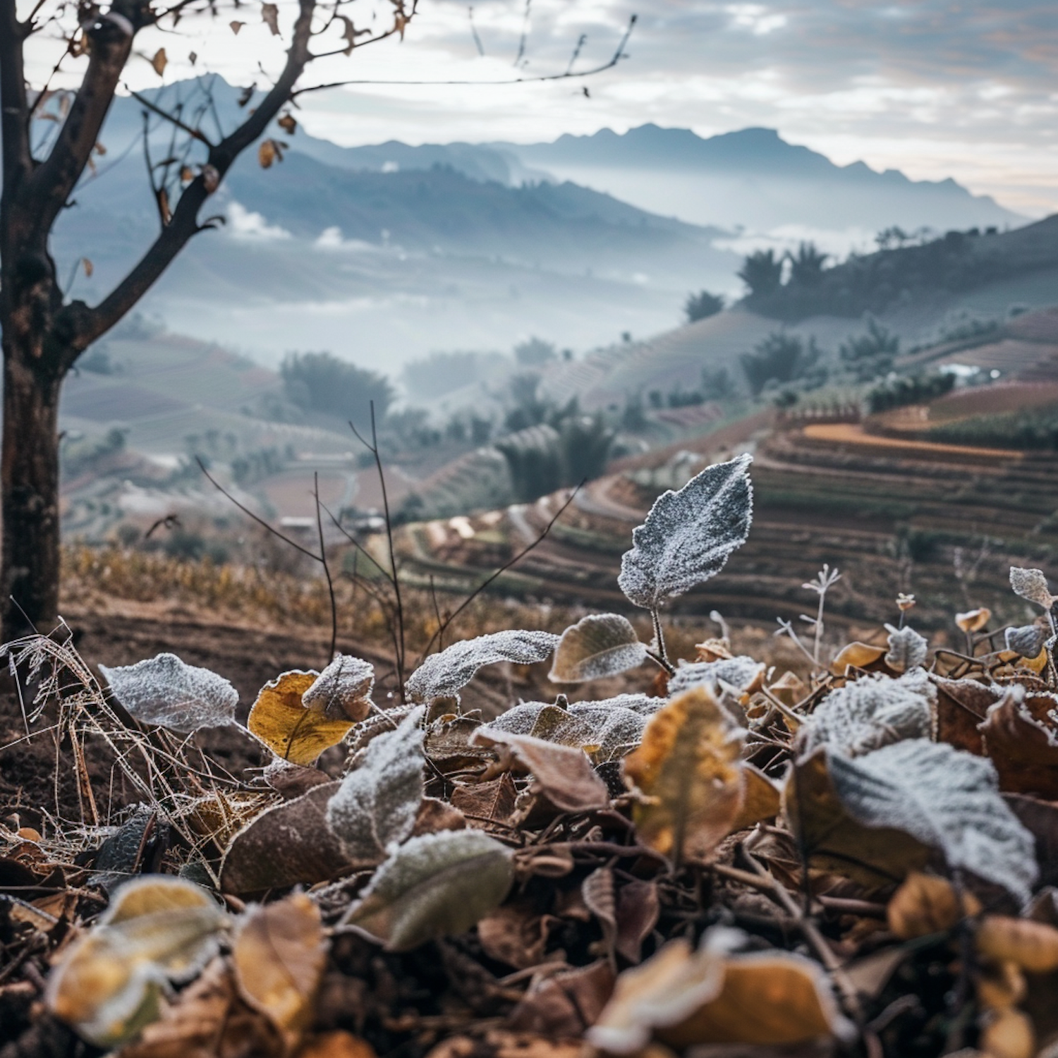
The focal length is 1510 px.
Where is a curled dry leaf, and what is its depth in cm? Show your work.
Pixel: (688, 776)
Edge pixels: (679, 858), (698, 687)
Size in the image = √((698 − 679)² + (858 − 687)²) = 172 px
Real size ≈ 6.2 cm
Distance from the camera = focal length × real size / size in the image = 1510 × 6.2 / 172 = 54.4 cm
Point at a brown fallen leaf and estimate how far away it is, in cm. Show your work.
Pixel: (764, 1004)
Edge pixels: (658, 1032), (831, 994)
Size in the image = √((831 − 658)² + (1032 − 994)²) = 177 px
Real size ≈ 5.2 cm
Distance from the camera = focal length × real size / size in the image = 1510 × 5.2 / 177 = 44.4 cm
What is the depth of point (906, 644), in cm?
79.7
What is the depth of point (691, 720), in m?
0.54
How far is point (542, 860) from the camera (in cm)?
58.5
